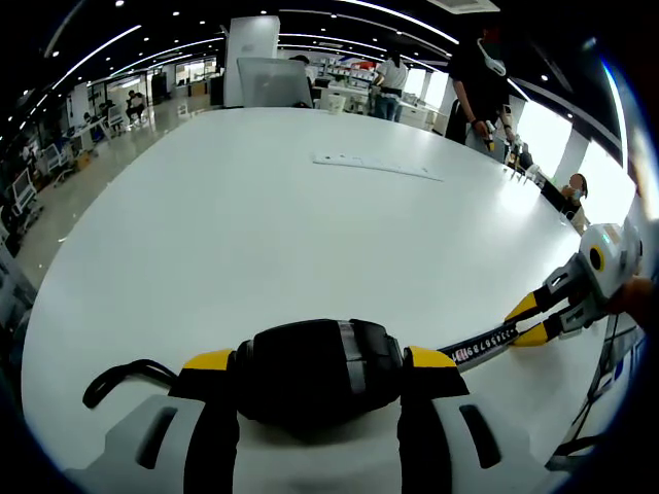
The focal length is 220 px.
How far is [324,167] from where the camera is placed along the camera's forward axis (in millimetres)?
371

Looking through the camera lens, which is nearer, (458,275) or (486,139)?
(458,275)

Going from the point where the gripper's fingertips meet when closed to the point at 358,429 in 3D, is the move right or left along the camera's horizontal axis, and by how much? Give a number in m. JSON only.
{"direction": "right", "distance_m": 0.021}

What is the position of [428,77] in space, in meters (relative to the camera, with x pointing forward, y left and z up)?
(3.964, -2.808, 4.687)

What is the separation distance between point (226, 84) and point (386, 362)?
528.8 cm

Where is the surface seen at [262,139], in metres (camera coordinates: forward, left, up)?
(0.449, 0.148, 0.262)

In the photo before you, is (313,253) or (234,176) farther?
(234,176)

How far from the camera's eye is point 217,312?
16.4 centimetres

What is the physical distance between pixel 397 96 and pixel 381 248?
9.331 ft

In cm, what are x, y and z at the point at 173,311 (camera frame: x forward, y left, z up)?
(15.4, 13.5, -5.4)

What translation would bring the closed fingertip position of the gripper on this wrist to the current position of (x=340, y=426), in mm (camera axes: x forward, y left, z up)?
(1, -7, -67)

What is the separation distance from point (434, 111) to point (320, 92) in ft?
11.664

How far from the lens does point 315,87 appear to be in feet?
7.212

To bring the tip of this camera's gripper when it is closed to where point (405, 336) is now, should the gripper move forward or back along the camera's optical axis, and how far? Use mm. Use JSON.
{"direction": "forward", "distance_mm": 57}

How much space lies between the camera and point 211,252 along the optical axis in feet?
0.674

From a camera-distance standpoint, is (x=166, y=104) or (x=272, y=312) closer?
(x=272, y=312)

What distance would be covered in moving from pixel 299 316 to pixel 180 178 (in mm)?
315

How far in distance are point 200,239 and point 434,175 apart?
48.6cm

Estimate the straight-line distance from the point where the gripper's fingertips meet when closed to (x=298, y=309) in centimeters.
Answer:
6.9

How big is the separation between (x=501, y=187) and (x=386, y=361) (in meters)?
0.828

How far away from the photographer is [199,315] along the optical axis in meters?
0.158

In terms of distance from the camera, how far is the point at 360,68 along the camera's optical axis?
399.0cm

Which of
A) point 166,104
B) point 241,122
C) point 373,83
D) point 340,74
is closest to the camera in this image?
point 241,122

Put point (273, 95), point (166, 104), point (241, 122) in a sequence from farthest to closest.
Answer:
1. point (166, 104)
2. point (273, 95)
3. point (241, 122)

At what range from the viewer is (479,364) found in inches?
5.99

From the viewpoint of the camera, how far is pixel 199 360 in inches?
3.24

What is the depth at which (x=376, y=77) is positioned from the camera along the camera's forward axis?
2042 mm
